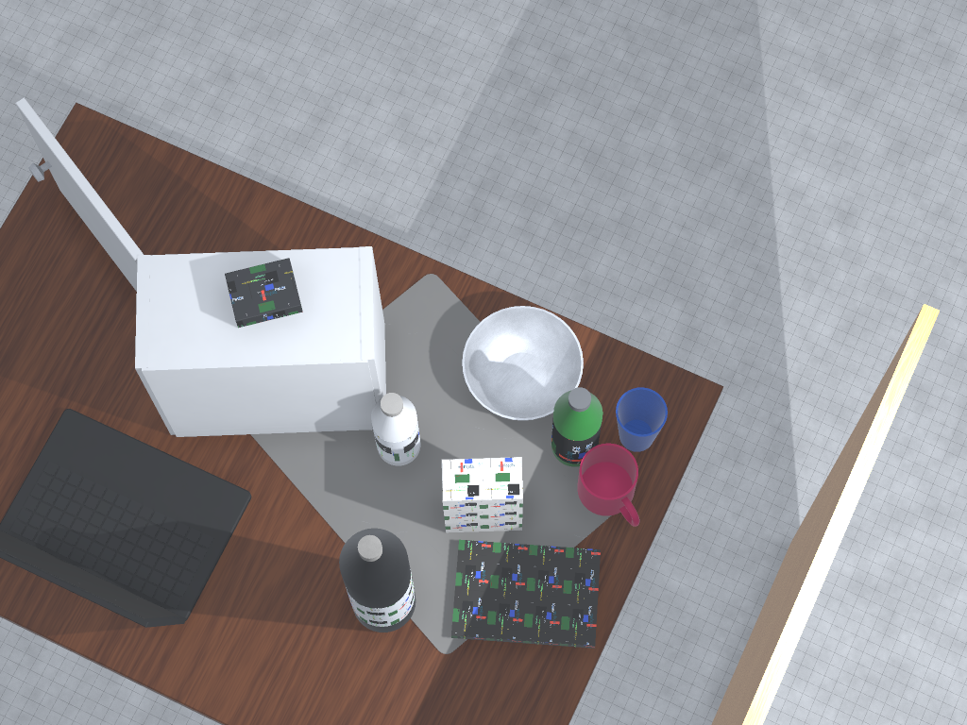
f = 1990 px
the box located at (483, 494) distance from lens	263 cm.
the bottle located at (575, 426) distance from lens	266 cm.
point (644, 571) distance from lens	341 cm.
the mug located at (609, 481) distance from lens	280 cm.
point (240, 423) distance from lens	279 cm.
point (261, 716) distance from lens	271 cm.
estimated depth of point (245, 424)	279 cm.
